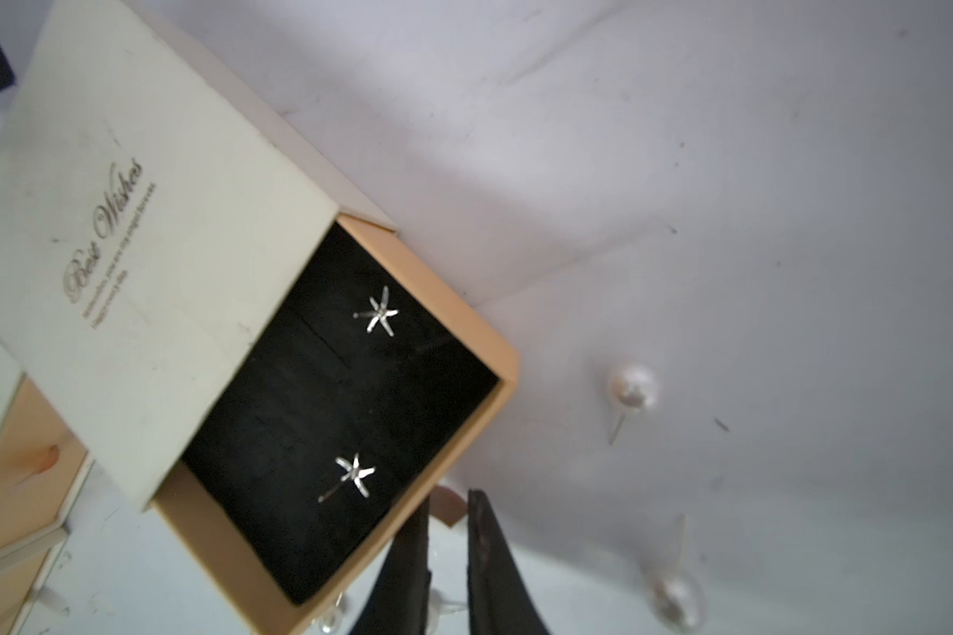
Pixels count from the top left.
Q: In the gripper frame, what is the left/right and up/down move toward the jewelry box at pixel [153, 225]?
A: left 0.071 m and up 0.067 m
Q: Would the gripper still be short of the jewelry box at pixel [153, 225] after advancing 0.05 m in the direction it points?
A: no
